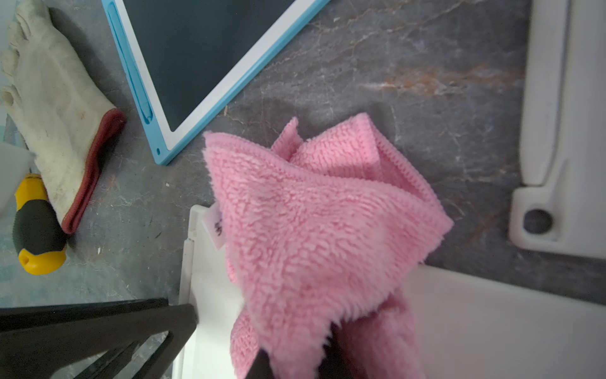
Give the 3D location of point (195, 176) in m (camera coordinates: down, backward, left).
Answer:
(-0.006, -0.145, 0.071)

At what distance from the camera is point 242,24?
127mm

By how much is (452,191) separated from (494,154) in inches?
0.71

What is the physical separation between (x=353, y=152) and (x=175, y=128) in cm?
13.0

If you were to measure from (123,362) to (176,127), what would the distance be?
14.4cm

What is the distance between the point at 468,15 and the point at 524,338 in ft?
0.367

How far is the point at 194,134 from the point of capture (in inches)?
5.74

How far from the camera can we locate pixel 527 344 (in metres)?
0.072

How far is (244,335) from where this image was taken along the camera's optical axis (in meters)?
0.101

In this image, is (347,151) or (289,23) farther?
(289,23)

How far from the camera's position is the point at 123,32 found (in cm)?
18.3

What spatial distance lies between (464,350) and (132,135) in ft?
0.810

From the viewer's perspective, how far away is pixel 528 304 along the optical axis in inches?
2.86

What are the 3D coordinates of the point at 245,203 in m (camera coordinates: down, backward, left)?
(0.007, -0.087, 0.022)

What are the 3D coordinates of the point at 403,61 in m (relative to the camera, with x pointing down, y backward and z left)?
(-0.051, -0.093, -0.046)

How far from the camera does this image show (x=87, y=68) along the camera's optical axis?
0.712 ft

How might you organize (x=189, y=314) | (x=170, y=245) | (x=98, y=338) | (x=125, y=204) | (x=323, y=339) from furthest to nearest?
(x=125, y=204)
(x=170, y=245)
(x=189, y=314)
(x=98, y=338)
(x=323, y=339)

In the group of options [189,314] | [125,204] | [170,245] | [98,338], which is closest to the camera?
[98,338]

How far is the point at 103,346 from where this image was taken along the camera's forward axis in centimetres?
9.4

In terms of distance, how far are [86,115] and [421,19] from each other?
25.9 cm

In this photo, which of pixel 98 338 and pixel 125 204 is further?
pixel 125 204

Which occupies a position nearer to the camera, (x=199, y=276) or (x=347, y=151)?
(x=347, y=151)

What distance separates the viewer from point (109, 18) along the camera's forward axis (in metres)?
0.193
